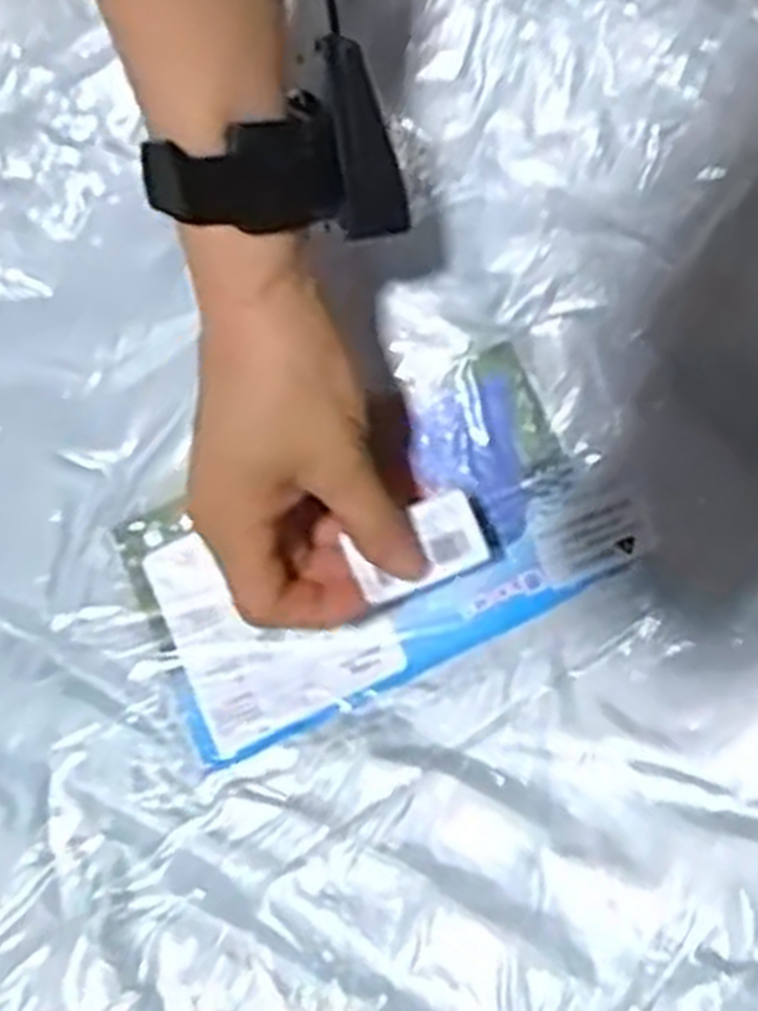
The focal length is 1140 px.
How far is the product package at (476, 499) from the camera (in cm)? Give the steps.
Opposite edges: (178, 704), (621, 488)
Real size ~ 20.1 cm
Size in the image = sqrt((621 - 178)**2 + (704 - 488)**2) = 493 px
Depth = focal length * real size / size in the image = 1140 * 20.1 / 493 = 46.5 cm
